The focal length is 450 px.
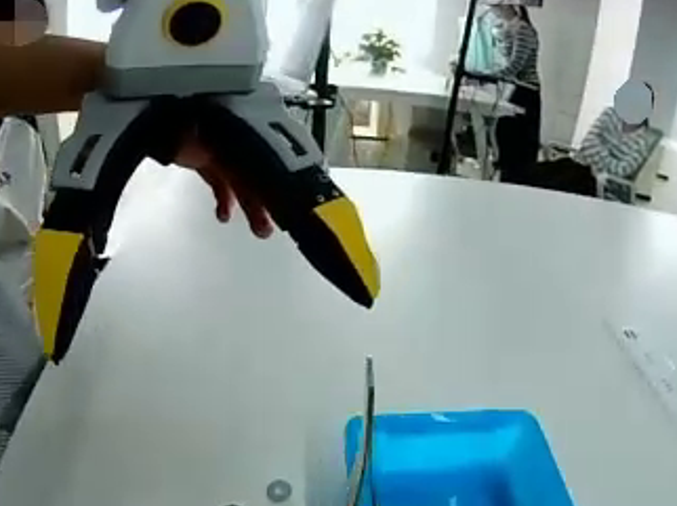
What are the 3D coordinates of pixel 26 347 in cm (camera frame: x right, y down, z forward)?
(-28.3, 7.1, 32.2)

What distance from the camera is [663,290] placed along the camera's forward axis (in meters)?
0.53

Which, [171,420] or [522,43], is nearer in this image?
[171,420]

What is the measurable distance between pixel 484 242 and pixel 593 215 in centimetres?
35.0

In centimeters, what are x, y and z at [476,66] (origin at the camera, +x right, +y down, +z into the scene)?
(58.7, -85.4, 179.3)

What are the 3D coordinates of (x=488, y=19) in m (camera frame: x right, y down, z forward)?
(0.632, -1.065, 1.703)

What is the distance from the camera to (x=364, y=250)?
0.627 feet

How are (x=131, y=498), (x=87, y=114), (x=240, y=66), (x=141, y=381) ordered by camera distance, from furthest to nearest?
1. (x=141, y=381)
2. (x=131, y=498)
3. (x=240, y=66)
4. (x=87, y=114)

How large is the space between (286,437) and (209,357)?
0.11m

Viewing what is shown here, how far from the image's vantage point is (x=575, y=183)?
2077mm

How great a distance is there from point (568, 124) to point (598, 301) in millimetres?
4321

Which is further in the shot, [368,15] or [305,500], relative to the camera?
[368,15]

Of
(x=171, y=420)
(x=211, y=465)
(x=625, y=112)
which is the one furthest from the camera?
(x=625, y=112)

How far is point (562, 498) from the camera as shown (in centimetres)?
19.3

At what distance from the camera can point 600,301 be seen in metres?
0.48

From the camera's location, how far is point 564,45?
367.5 centimetres

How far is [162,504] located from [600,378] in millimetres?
385

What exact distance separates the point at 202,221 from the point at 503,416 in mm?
470

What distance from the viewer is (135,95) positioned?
0.19 meters

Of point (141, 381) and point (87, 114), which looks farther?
point (141, 381)

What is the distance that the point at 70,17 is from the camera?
3.33m

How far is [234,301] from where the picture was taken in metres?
0.43

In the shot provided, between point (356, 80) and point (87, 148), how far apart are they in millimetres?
2516
